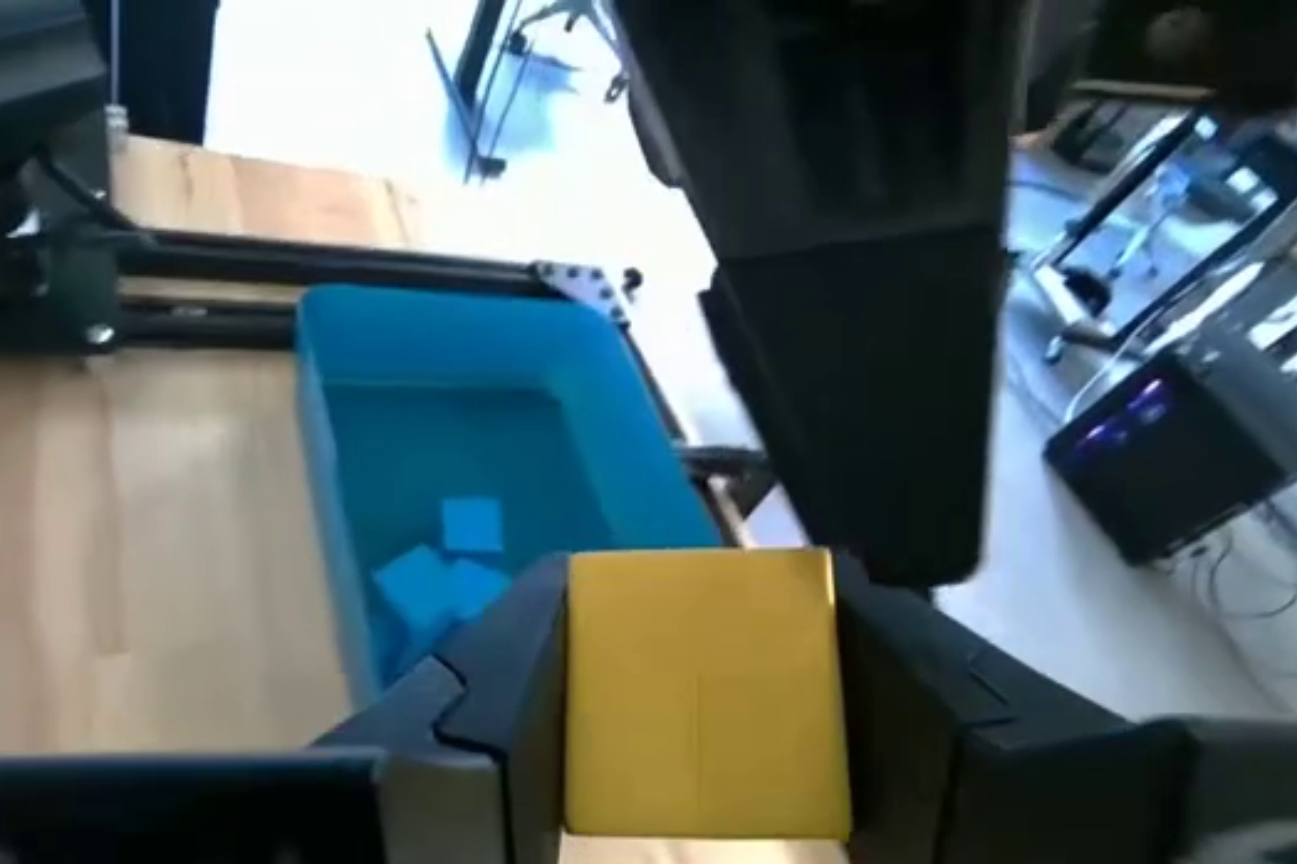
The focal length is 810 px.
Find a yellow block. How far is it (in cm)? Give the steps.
Location: (704, 721)
Opposite edges: (707, 550), (707, 835)
Apparent size = 835 - 550 = 285 px
Actual size ≈ 2.9 cm
Depth = focal length * actual size / apparent size = 810 * 2.9 / 285 = 8.2 cm
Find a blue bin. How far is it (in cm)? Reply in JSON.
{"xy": [473, 394], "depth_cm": 49.8}
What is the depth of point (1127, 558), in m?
2.388
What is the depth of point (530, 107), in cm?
272.6
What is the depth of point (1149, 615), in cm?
225.1
